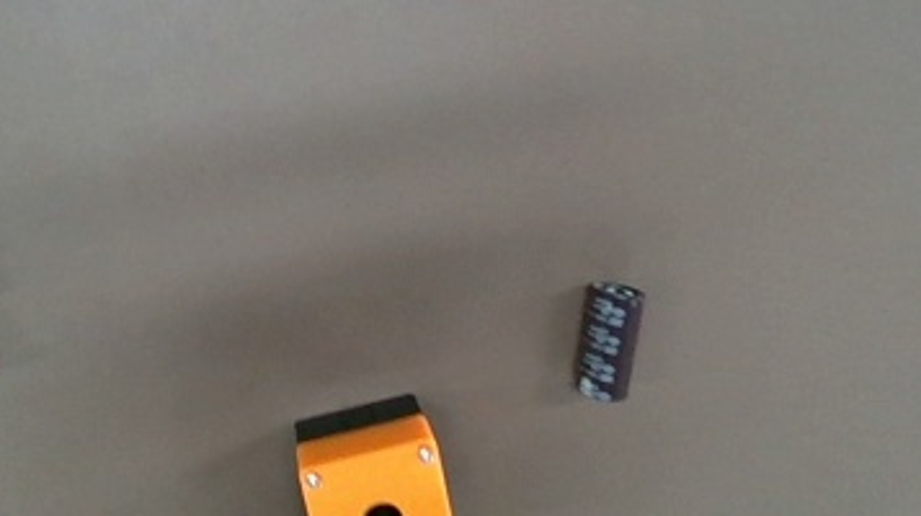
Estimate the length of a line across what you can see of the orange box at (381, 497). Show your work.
True size ≈ 7.3 cm
Edge pixels: (307, 515), (445, 482)
Size in pixels = √((445 - 307)² + (515 - 482)²) = 142 px
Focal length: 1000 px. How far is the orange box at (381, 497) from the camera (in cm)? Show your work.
Distance from the camera = focal length × true size / size in pixels = 1000 × 7.3 / 142 = 51.4 cm
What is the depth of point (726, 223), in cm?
57.6
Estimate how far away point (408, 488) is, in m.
0.52
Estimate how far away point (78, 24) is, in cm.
50.7
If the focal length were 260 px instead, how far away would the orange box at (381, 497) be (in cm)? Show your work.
Distance from the camera = focal length × true size / size in pixels = 260 × 7.3 / 142 = 13.4 cm
